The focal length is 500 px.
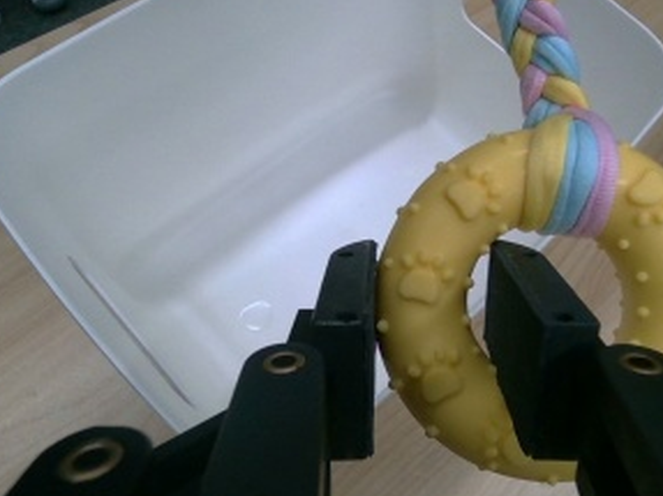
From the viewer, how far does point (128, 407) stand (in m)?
0.293

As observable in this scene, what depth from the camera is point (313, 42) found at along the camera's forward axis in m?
0.300

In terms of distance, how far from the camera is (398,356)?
8.9cm

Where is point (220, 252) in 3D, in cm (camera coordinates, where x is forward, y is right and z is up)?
(32.4, -6.9, -0.3)

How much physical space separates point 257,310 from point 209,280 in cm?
3.6

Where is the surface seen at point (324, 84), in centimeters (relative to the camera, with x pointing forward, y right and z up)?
(33.3, -0.4, 10.8)

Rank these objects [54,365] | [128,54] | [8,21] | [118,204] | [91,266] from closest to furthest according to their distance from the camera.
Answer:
[128,54]
[91,266]
[118,204]
[54,365]
[8,21]

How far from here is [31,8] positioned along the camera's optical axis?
124.0 centimetres

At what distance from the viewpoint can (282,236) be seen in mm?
332

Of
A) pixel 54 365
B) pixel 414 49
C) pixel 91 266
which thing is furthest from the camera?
pixel 414 49

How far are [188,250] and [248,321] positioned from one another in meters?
0.059

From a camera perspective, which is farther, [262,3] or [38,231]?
[262,3]

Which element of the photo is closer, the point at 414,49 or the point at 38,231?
the point at 38,231

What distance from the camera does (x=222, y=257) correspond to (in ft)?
1.062

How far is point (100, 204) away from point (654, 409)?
0.266 m

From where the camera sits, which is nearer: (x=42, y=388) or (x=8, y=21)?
(x=42, y=388)

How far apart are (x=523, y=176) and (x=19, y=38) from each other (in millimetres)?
1419

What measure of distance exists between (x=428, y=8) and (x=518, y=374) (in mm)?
289

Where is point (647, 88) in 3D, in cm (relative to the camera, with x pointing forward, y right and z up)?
(22.1, 14.8, 7.5)

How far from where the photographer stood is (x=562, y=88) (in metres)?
0.089

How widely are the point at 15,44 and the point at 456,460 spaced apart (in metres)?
1.336

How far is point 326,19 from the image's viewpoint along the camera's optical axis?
29.4 cm

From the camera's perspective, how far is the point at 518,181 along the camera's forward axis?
0.085 m
